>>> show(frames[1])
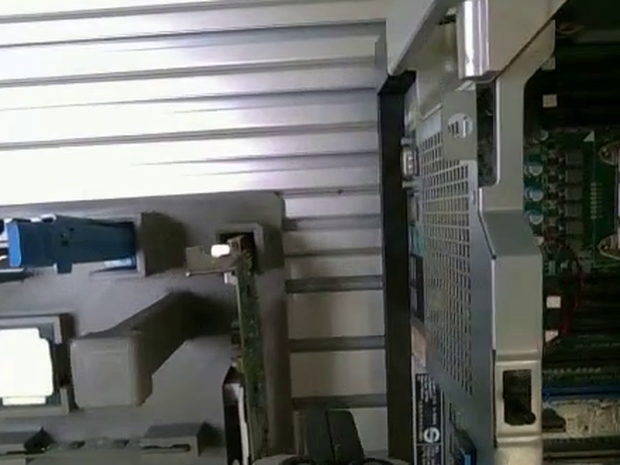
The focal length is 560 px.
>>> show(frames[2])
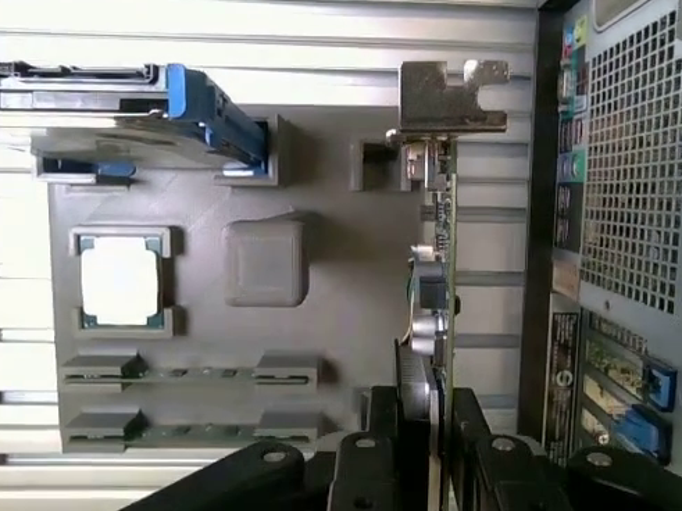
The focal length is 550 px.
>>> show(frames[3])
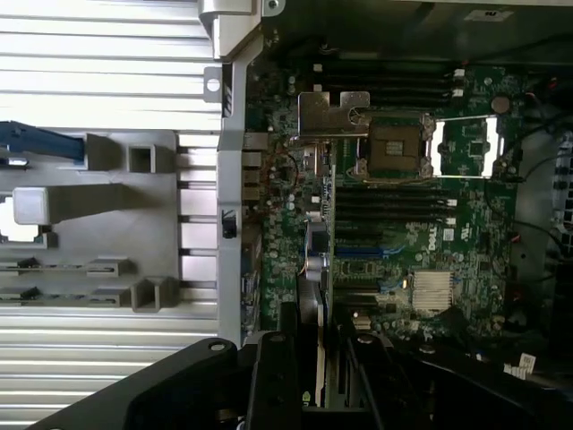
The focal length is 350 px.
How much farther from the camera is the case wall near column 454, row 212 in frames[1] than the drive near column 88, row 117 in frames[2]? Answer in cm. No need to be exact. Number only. 6
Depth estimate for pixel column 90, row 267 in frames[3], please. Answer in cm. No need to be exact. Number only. 39
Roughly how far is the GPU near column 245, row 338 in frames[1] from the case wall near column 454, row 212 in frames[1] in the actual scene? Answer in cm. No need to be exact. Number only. 12
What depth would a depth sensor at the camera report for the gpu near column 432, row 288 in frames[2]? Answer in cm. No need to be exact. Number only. 15
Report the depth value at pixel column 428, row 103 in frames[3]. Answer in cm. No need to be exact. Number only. 38
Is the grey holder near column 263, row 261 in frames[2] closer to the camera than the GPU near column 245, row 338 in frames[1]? Yes
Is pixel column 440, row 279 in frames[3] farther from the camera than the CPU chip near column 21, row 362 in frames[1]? Yes
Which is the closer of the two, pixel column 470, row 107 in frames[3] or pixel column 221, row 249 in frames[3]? pixel column 221, row 249 in frames[3]
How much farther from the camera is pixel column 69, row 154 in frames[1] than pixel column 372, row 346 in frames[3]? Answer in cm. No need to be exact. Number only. 25
